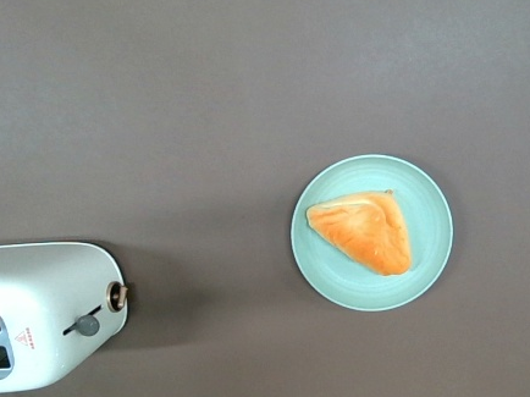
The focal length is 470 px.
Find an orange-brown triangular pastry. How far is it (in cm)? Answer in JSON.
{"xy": [363, 224], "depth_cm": 55.2}
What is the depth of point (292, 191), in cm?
59.1
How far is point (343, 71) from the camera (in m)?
0.553
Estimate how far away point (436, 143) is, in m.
0.572
